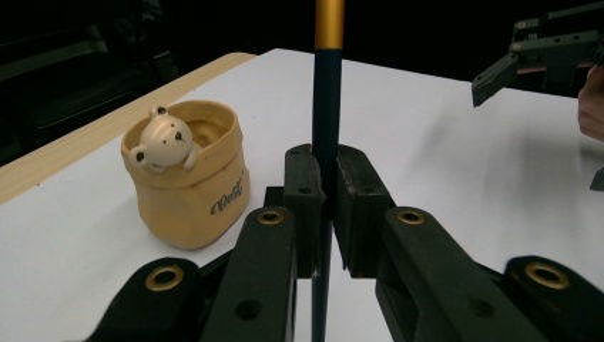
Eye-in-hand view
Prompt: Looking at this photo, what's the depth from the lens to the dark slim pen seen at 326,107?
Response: Approximately 8 centimeters

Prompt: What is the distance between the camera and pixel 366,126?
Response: Approximately 34 centimeters

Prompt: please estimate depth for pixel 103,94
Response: Approximately 92 centimeters

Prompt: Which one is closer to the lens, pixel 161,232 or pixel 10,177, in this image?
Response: Pixel 161,232

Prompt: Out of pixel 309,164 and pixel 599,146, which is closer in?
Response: Pixel 309,164

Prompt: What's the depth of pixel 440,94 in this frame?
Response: Approximately 39 centimeters

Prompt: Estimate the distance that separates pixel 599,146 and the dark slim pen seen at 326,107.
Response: Approximately 36 centimeters

